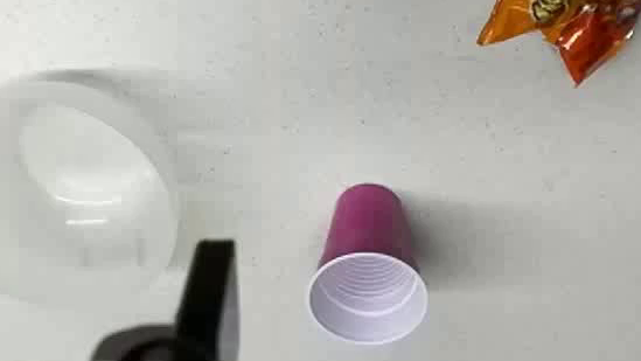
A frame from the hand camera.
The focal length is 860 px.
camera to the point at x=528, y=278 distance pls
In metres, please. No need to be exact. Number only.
0.77

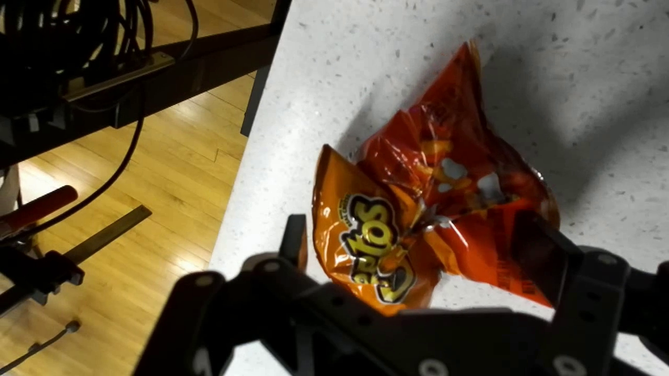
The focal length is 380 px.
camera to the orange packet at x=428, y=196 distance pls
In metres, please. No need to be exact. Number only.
0.15

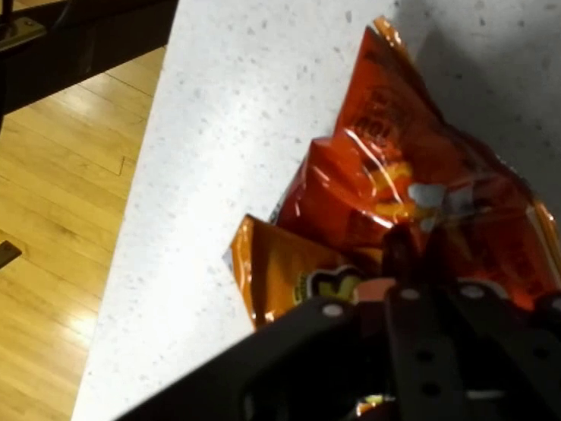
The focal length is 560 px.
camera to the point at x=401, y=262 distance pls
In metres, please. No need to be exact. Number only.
0.15

